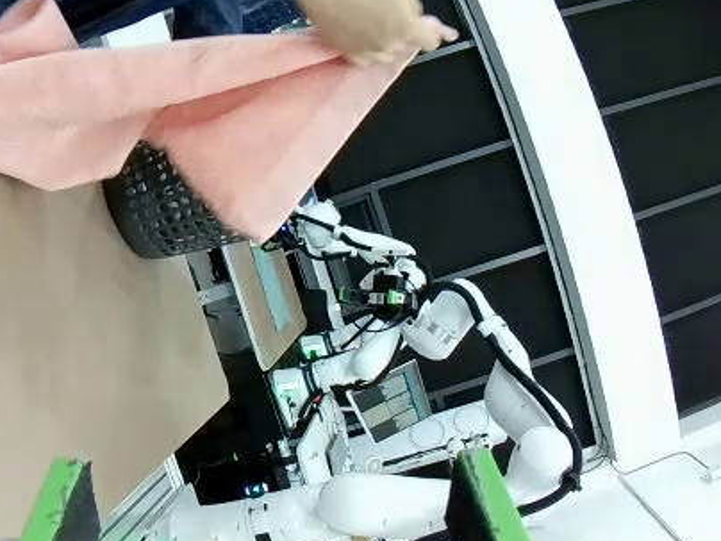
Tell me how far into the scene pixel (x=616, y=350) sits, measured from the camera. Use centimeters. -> Estimated at 434.2 cm.
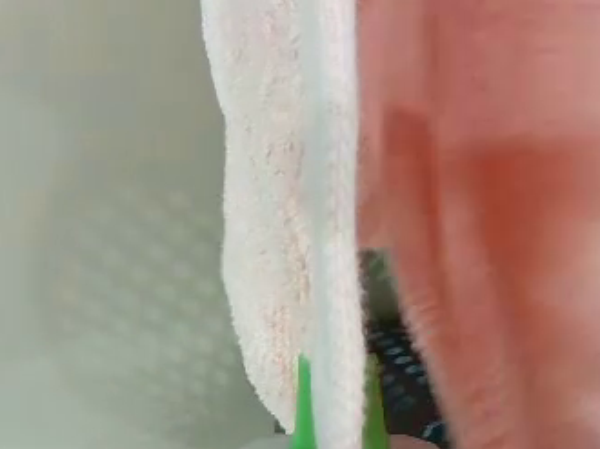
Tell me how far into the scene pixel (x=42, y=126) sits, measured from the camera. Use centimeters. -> Estimated at 46.6 cm.
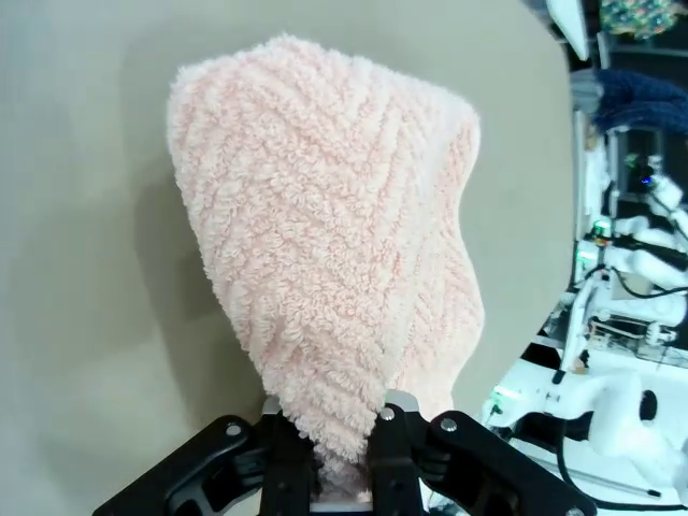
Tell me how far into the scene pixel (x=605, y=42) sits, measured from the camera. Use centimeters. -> Estimated at 290.6 cm.
